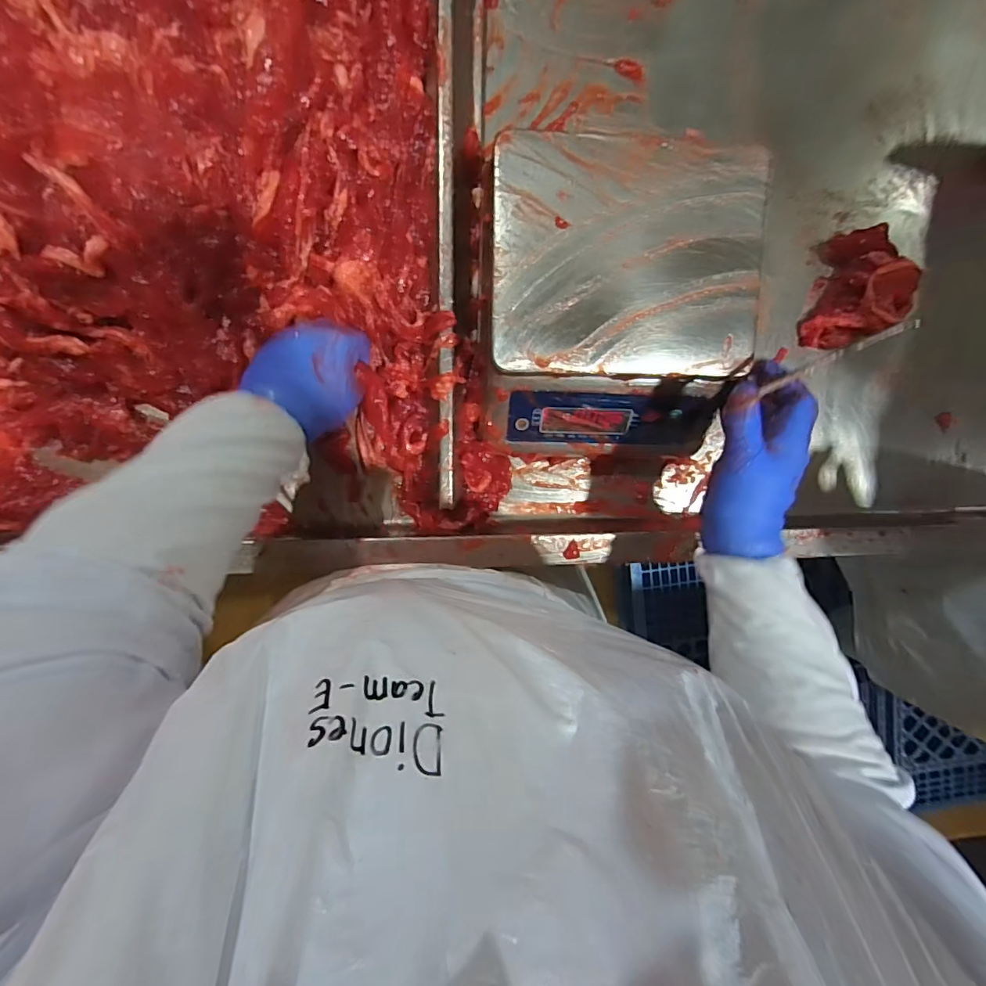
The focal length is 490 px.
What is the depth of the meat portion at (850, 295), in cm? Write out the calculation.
Opposite edges: (854, 229), (854, 343)
Physical size: about 11.9 cm
Size in the image = 343 - 229 = 114 px
Depth = focal length * physical size / size in the image = 490 * 11.9 / 114 = 51.1 cm
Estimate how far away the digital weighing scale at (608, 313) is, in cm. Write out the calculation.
Opposite edges: (624, 134), (624, 453)
Physical size: about 29.0 cm
Size in the image = 453 - 134 = 319 px
Depth = focal length * physical size / size in the image = 490 * 29.0 / 319 = 44.5 cm
